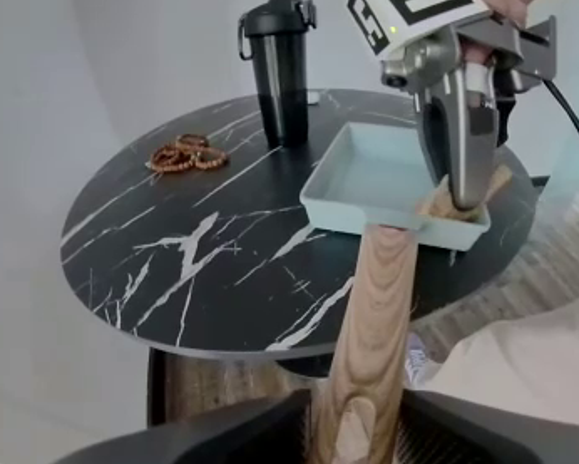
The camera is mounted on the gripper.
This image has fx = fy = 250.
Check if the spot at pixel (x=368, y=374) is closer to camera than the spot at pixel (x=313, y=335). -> Yes
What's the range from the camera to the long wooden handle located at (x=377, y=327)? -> Roughly 11 centimetres
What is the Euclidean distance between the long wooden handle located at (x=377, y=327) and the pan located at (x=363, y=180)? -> Roughly 22 centimetres
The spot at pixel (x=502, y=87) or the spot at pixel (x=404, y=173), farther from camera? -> The spot at pixel (x=404, y=173)
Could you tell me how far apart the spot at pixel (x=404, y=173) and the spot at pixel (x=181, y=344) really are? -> Roughly 30 centimetres
